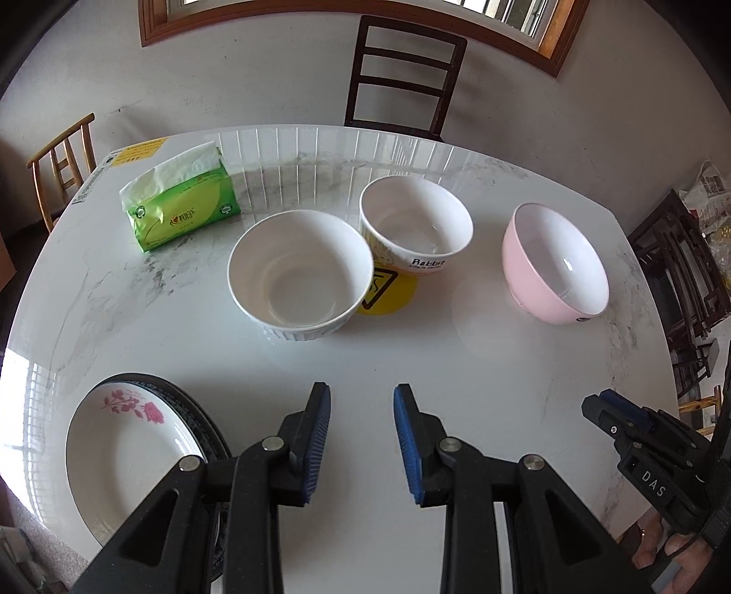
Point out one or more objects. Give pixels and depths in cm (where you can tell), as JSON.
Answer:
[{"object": "white ribbed bowl", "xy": [299, 273], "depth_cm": 26.5}, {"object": "green tissue pack", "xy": [181, 205], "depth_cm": 24.3}, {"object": "white rose-patterned plate", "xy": [123, 448]}, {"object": "marble table", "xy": [457, 357], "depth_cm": 26.2}, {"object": "dark-rimmed plate", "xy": [208, 427], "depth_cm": 17.8}, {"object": "dark chair", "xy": [402, 77], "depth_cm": 71.0}]

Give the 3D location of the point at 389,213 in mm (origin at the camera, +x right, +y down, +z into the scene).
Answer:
(32, -114, 294)

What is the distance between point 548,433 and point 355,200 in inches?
14.30

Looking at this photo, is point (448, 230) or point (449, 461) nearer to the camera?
point (449, 461)

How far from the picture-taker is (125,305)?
23.5 centimetres

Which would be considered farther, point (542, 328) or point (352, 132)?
point (352, 132)

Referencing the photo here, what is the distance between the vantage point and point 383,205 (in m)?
0.285

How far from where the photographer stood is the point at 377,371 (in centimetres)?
24.6

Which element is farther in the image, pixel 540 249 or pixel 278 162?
pixel 278 162

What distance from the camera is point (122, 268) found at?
253mm

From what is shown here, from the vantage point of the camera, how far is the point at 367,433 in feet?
0.725

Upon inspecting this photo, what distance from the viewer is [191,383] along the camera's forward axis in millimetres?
216

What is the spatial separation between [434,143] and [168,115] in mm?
1049

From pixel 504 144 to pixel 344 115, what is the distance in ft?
2.286

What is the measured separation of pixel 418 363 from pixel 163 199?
1.063 feet

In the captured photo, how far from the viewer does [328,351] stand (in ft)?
0.814

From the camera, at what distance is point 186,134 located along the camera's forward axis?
0.389 metres

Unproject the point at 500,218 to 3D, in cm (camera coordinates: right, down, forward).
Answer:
(21.3, -14.8, 37.0)
